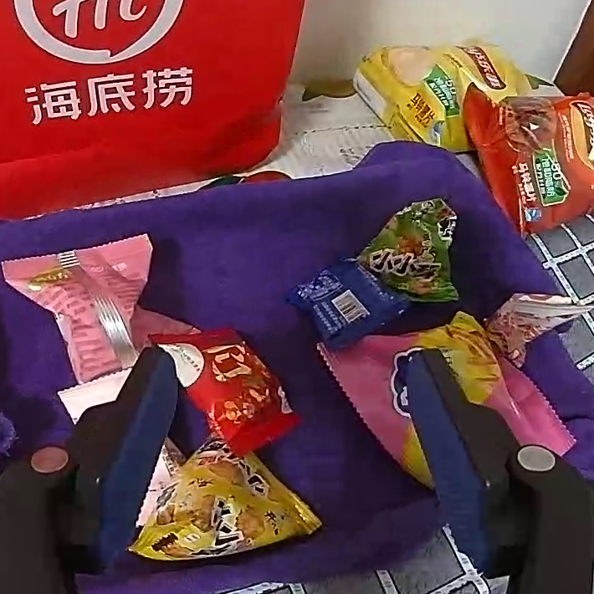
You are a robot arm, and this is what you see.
Q: Which is farther out, the yellow packet seen at (414, 90) or the green packet seen at (409, 253)? Tell me briefly.
A: Looks like the yellow packet.
Q: Looking at the green packet seen at (409, 253), how wide is it? Report lengths in centimeters. Tell me briefly.
A: 5.3 centimetres wide.
